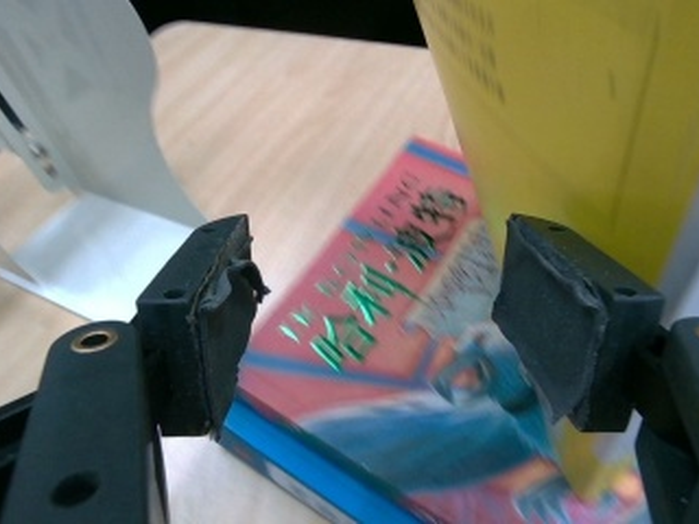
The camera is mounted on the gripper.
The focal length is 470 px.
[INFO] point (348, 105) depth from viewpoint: 39.8 cm
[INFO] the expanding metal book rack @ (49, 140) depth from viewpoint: 31.6 cm
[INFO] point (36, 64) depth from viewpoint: 25.7 cm
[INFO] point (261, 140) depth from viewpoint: 37.6 cm
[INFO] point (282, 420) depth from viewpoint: 18.2 cm
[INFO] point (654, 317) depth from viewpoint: 7.1 cm
